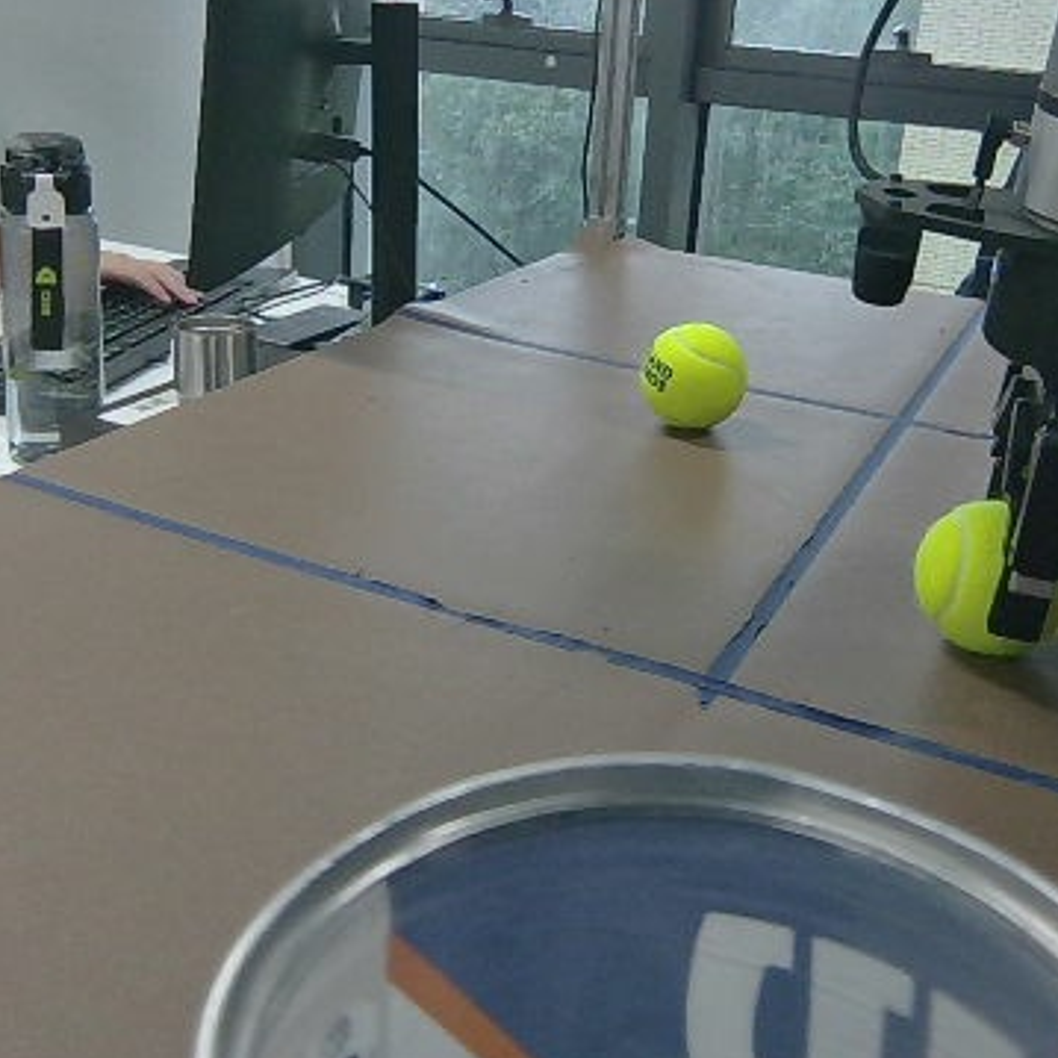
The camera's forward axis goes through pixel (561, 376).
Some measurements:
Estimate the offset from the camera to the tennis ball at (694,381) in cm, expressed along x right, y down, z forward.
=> (8.2, 0.3, 85.2)
